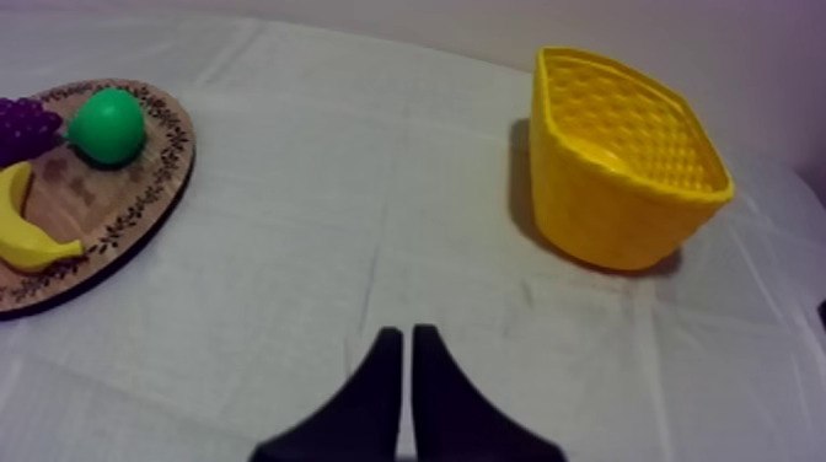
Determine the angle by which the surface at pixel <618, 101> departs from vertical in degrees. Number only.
12
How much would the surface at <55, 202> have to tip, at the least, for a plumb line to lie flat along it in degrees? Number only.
88
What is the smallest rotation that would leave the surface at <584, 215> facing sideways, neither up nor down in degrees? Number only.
10
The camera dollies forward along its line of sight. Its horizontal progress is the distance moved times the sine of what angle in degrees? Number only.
44
